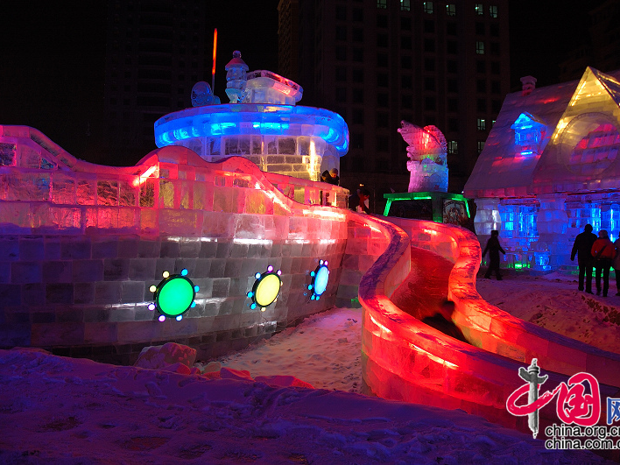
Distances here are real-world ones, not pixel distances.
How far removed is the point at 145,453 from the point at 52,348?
15.8ft

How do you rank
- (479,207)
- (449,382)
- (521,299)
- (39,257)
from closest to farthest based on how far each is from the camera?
(449,382) → (39,257) → (521,299) → (479,207)

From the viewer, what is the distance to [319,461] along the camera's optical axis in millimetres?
3001

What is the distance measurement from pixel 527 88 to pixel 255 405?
2229 cm

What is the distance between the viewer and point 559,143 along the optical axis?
17223mm

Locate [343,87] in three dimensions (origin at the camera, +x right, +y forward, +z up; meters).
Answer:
(3.61, 49.32, 15.65)

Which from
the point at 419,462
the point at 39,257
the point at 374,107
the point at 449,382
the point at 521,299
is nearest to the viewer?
the point at 419,462

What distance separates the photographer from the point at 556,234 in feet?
56.2

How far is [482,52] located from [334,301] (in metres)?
51.6

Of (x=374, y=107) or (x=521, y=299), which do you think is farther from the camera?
(x=374, y=107)

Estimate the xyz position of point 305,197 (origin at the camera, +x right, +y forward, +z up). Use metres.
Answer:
(-0.12, 10.91, 0.84)

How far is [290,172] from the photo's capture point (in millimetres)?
13981

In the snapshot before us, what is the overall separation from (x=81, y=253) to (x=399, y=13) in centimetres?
5337

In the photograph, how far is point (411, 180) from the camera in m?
22.2

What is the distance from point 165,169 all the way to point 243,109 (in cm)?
624

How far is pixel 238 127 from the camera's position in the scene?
44.6 feet

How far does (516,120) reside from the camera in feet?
64.8

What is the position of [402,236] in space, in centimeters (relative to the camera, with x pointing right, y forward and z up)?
(209, 1041, -8)

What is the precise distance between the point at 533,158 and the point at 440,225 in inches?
355

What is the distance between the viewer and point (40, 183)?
22.4 feet

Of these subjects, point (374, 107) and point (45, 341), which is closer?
point (45, 341)

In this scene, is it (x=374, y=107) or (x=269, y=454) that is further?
(x=374, y=107)

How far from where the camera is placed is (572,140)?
17.0 m
